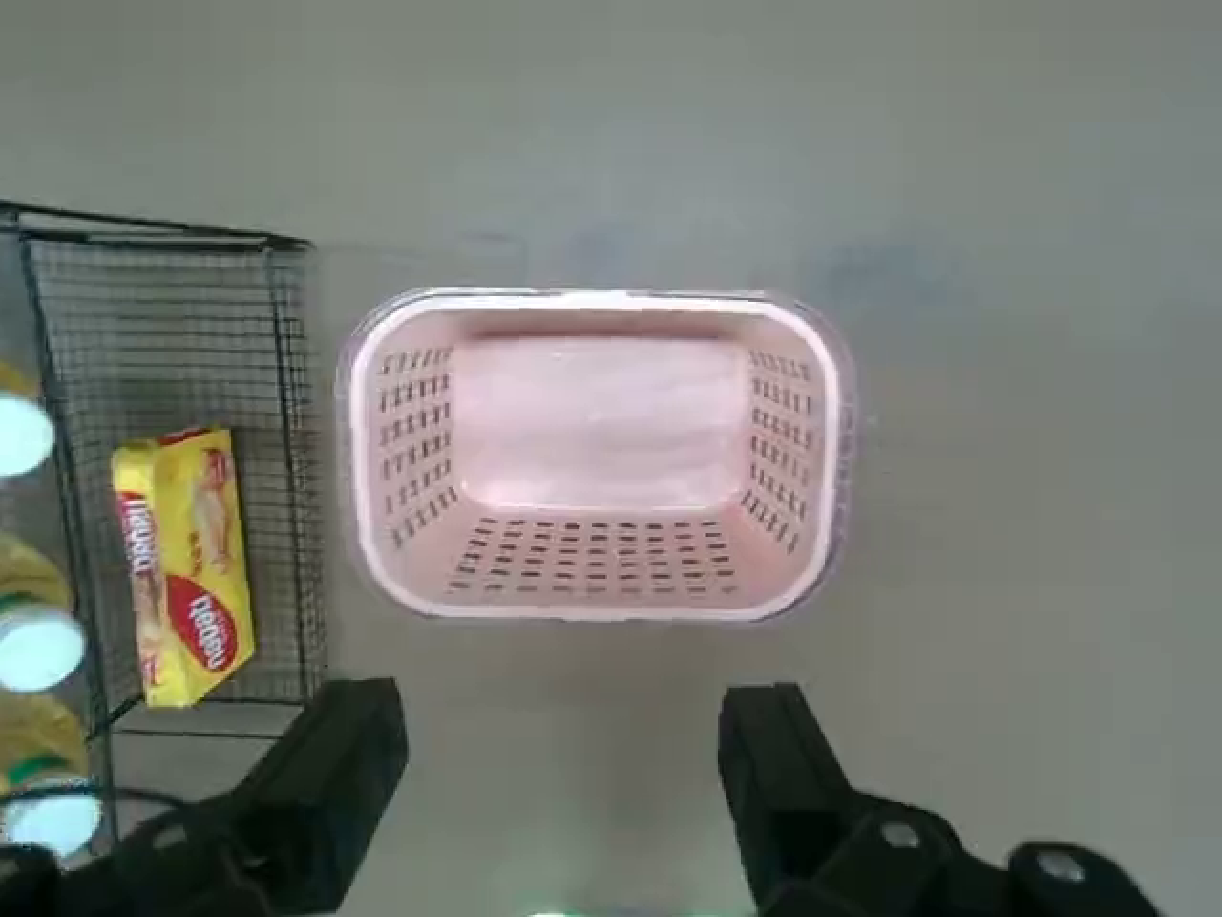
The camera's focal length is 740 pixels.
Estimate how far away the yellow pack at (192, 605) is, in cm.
57.6
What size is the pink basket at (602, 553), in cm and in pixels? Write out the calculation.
True span ~ 29.0 cm
Edges: (350, 450), (848, 461)
Span in pixels = sqrt((848 - 350)**2 + (461 - 450)**2) = 498 px
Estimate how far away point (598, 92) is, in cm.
54.9
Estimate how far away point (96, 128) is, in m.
0.557
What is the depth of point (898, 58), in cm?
54.2
